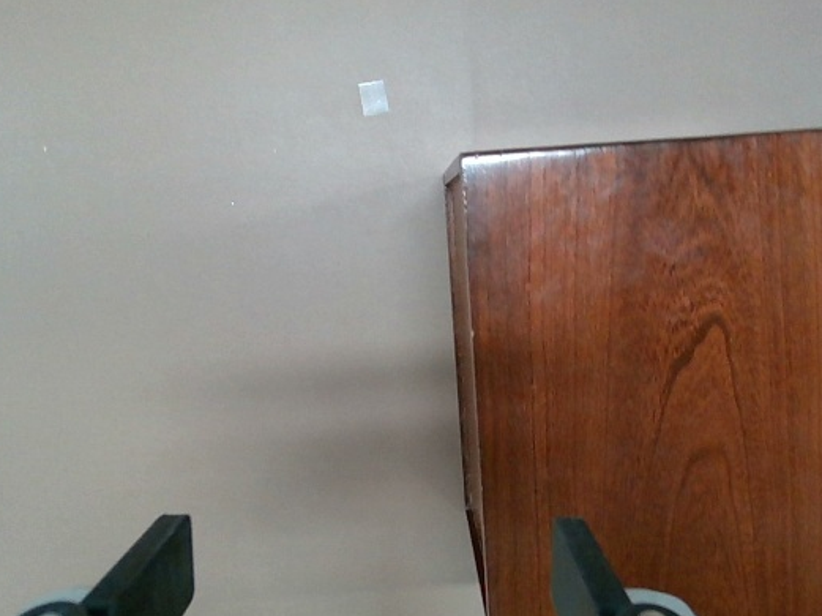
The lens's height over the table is 59 centimeters.
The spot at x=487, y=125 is 0 centimeters above the table.
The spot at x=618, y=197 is 21 centimeters above the table.
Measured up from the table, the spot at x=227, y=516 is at 0 centimeters.
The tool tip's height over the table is 43 centimeters.
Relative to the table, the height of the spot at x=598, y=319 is 21 centimeters.
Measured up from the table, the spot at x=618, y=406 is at 21 centimeters.
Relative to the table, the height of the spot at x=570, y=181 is 21 centimeters.
